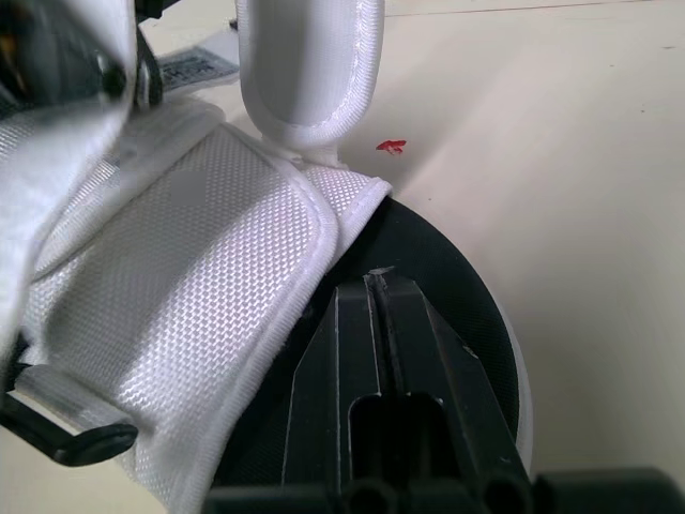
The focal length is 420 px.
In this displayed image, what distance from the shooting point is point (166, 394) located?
79 millimetres

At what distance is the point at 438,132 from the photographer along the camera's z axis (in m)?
0.22

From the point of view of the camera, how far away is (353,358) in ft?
0.21

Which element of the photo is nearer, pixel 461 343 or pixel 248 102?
pixel 461 343

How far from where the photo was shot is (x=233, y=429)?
82mm

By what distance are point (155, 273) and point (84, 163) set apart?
0.096 ft

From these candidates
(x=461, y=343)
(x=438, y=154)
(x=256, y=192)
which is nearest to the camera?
(x=461, y=343)

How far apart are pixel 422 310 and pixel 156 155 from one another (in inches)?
2.76

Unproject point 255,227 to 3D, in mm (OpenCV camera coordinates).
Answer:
(-20, -7, 94)

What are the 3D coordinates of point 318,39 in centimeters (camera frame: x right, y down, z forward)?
(-0.7, -5.5, 10.5)

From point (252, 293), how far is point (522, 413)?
7.0 cm

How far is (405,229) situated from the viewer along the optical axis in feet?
0.38

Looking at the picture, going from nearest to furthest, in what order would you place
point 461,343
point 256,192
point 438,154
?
1. point 461,343
2. point 256,192
3. point 438,154

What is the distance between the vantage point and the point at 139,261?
8.9 centimetres

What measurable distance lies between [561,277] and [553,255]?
11mm

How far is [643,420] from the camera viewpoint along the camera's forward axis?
0.11 m

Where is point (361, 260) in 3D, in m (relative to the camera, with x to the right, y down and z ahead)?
(0.004, 0.001, 0.111)

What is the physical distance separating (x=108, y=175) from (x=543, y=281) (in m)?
0.14

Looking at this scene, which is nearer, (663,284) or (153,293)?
(153,293)

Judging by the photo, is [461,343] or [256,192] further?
[256,192]

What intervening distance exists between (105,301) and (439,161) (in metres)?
0.16

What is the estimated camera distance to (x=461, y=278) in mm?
109

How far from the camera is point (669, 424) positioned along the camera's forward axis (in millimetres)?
111
